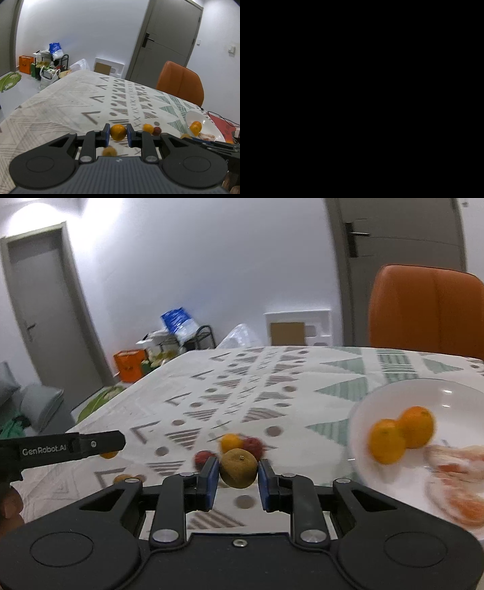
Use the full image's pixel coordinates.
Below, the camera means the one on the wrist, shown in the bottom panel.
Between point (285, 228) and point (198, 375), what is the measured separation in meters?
1.424

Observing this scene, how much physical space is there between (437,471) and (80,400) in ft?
9.737

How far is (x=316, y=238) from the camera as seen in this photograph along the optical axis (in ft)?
4.343

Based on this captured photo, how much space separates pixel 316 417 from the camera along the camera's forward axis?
283 mm

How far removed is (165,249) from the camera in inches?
69.61

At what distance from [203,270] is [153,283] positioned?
54.1 centimetres

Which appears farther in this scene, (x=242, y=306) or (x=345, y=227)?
(x=242, y=306)

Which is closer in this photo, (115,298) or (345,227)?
(345,227)

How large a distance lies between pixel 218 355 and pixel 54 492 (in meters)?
0.415

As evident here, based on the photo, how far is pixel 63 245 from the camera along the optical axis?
5.931 feet

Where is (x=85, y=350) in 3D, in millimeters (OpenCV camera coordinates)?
(-1745, -505, 2393)

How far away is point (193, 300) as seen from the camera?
1933mm

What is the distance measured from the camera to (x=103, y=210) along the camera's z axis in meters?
1.730

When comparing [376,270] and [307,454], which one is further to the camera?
[376,270]

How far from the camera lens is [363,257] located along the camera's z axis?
1.255 m

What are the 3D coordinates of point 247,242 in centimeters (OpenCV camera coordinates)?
(3.8, -105.1, 151.6)

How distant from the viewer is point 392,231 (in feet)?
3.540

